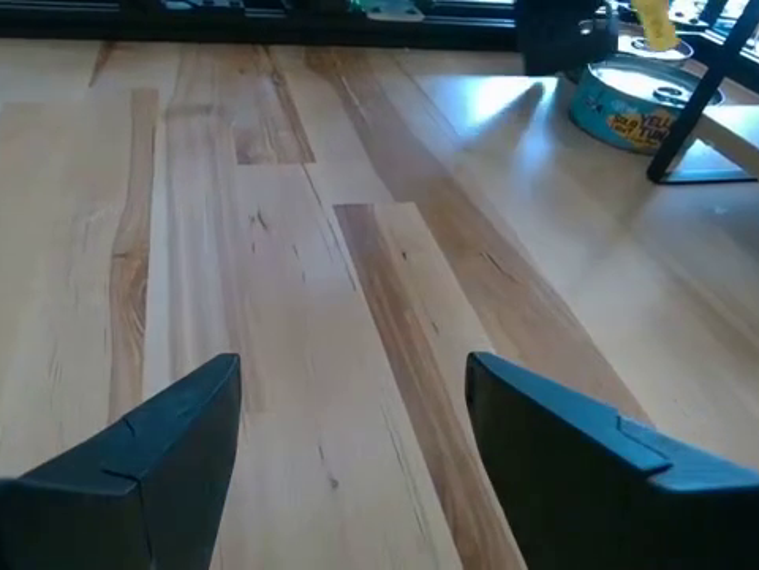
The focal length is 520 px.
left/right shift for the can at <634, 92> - 20 centimeters to the right
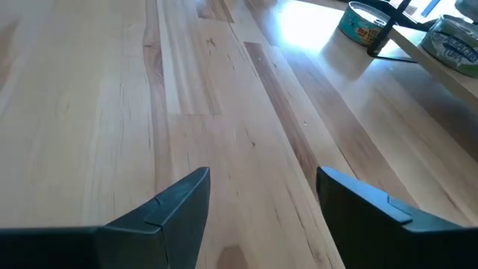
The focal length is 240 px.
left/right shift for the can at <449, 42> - 22 centimeters to the right
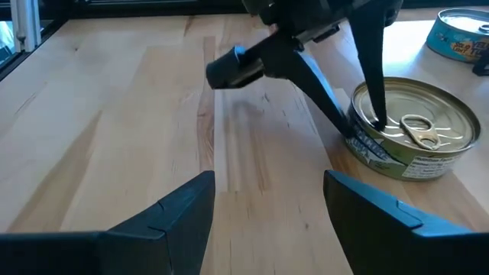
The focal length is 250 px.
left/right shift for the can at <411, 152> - 9 centimeters to the right
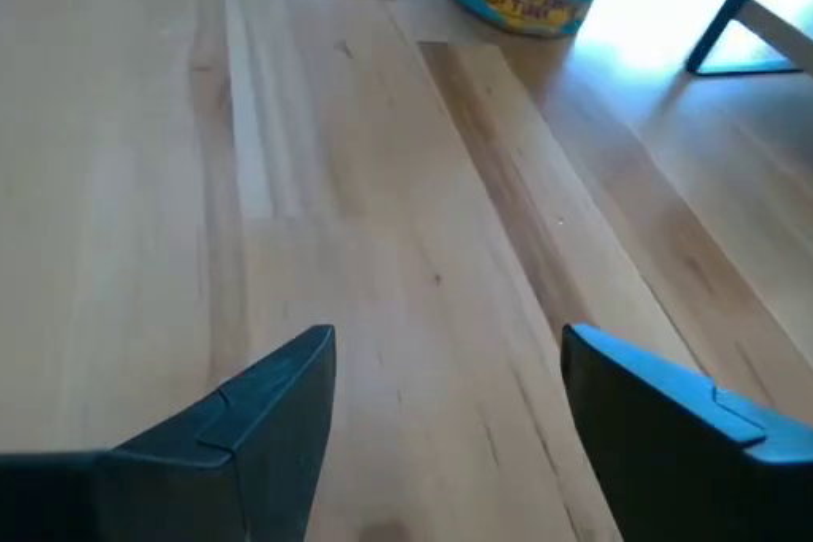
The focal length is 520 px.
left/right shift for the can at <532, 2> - 5 centimeters to the right
